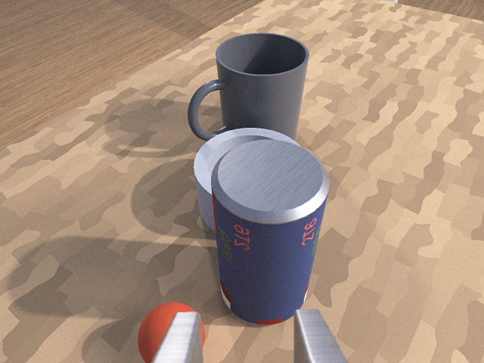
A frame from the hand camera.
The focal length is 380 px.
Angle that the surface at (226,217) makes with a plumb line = 0°
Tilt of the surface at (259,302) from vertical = 0°
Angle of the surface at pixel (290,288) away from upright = 0°
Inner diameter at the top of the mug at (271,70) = 8.4 centimeters
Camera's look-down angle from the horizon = 45°
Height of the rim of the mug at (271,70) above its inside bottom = 9.5 centimeters
